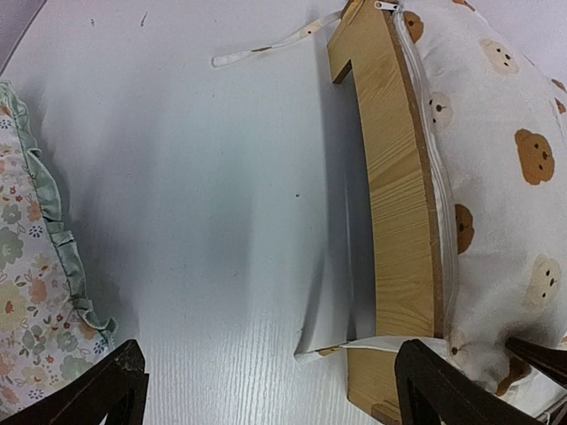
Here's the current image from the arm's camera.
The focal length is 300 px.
Please report the distance between the lens and the footboard near column 394, row 204.
1. 21 cm
2. 4 cm
3. 7 cm
4. 12 cm
=> 1
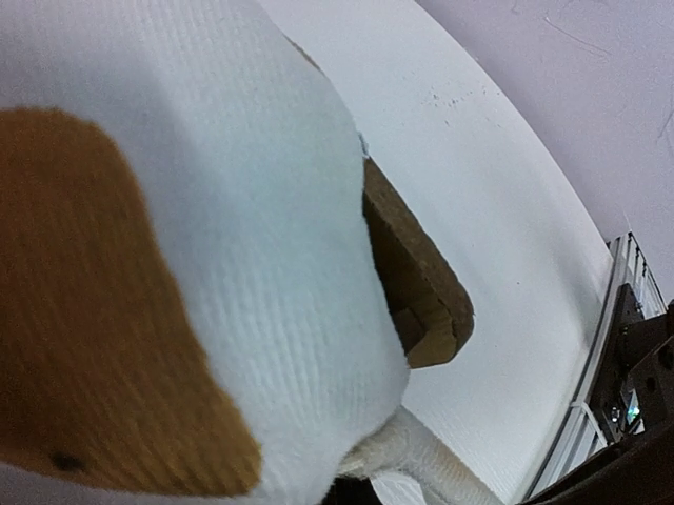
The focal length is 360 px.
Please report the distance between the lens and the spot at column 483, row 444.
1. 20 cm
2. 8 cm
3. 12 cm
4. 5 cm
=> 1
